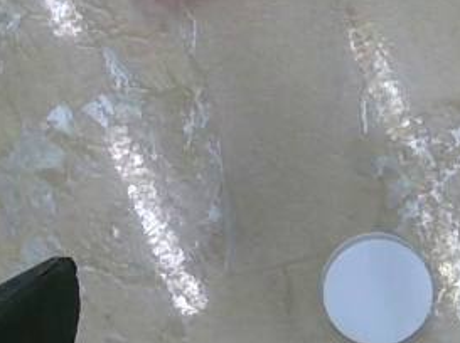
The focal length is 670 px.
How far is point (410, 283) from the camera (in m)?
0.232
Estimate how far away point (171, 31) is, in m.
0.240
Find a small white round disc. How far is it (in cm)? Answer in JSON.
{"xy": [376, 281], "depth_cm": 23.2}
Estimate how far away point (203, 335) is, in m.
0.250
